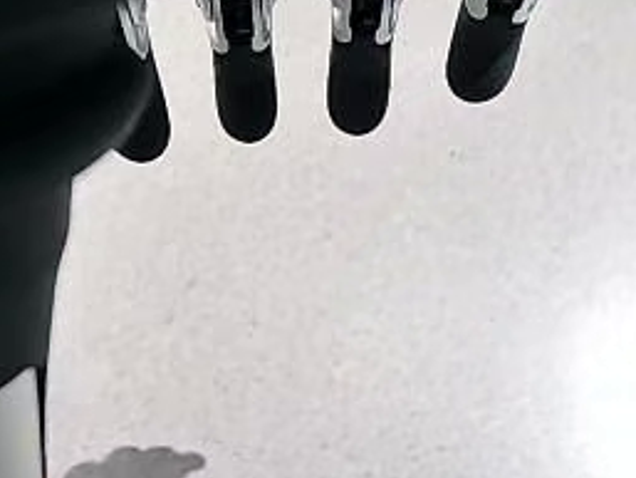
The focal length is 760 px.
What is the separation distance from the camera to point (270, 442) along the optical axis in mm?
553

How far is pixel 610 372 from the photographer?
20.71 inches

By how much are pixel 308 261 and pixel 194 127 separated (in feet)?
0.526

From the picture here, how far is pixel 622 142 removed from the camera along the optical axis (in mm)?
587

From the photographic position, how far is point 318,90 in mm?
650

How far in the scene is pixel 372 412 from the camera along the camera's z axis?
54.7 cm

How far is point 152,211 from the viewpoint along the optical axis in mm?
636

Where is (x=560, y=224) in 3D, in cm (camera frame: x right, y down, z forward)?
(18.0, -0.9, 57.1)

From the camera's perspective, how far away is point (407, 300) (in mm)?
572

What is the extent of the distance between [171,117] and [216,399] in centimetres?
24.8

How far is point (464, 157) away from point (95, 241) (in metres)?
0.308

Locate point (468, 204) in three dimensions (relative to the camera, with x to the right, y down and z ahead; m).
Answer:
(0.115, -0.025, 0.589)

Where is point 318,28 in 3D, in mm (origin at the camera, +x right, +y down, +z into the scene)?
(-1, -179, 671)

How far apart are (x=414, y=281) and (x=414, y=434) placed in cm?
11.5

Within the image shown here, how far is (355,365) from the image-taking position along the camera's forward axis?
1.841 ft

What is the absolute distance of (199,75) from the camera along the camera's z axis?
674 mm

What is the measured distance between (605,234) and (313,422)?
10.02 inches

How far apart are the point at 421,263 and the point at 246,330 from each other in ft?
0.475
